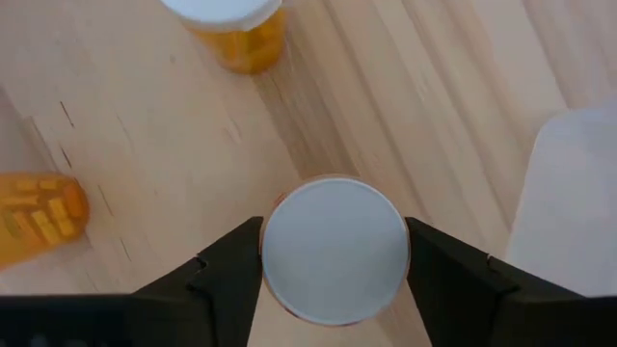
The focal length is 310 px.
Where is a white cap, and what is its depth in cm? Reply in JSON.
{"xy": [335, 241], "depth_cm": 9.4}
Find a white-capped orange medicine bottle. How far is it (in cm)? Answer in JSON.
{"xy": [238, 25], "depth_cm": 9.5}
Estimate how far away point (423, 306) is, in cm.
8.8
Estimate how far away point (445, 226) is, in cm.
16.3
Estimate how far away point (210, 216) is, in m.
0.162
